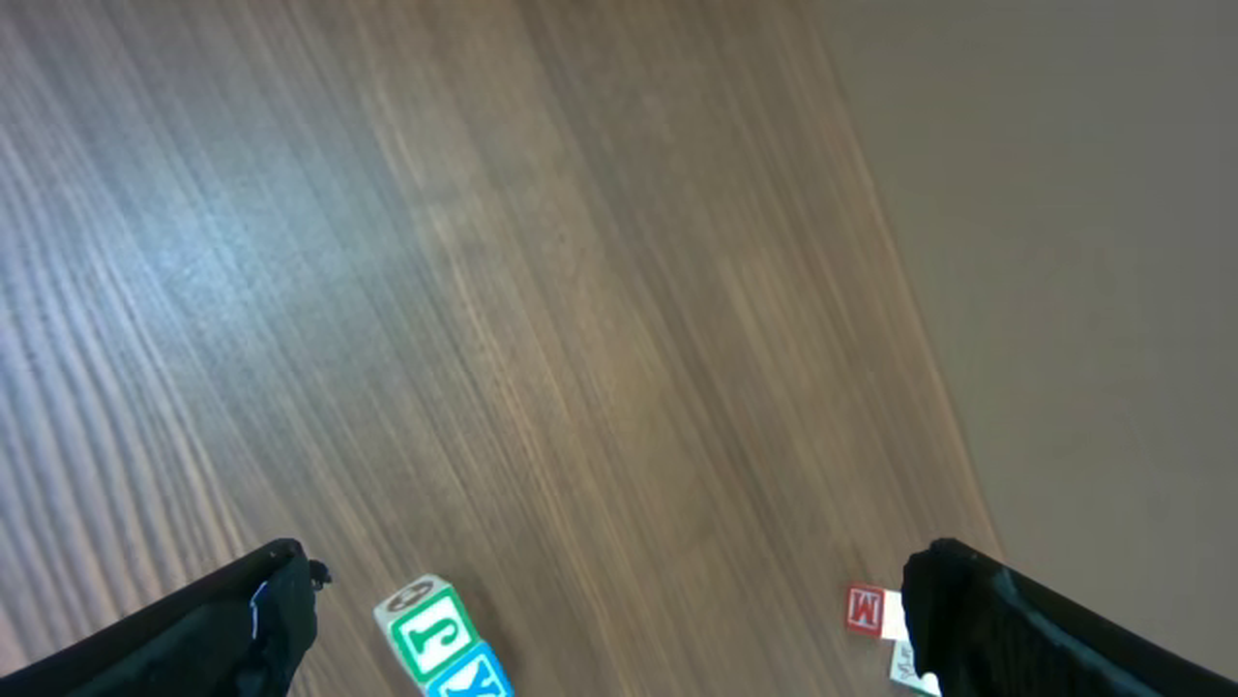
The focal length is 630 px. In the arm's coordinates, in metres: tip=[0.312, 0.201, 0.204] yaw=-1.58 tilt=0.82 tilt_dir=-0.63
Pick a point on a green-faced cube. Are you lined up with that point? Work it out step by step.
Green-faced cube: at (422, 620)
Spot straight below the gripper: (355, 499)
Offset right in the image: about 0.025 m
Offset up in the image: about -0.047 m
Image right, in the arm's axes = (cos(yaw), sin(yaw)) = (cos(-1.58), sin(-1.58)) = (-0.009, -1.000)
Image up, in the arm's axes = (-sin(yaw), cos(yaw)) = (1.000, -0.009)
Move = offset right * image right + offset up * image up = 0.025 * (-0.009, -1.000) + (-0.047) * (1.000, -0.009) = (-0.047, -0.025) m
New position = tip + move = (0.312, 0.201) + (-0.047, -0.025) = (0.265, 0.176) m
Distance to move = sqrt((-0.047)^2 + (-0.025)^2) = 0.053 m
Lined up (within 0.02 m)? 0.053 >= 0.02, so no
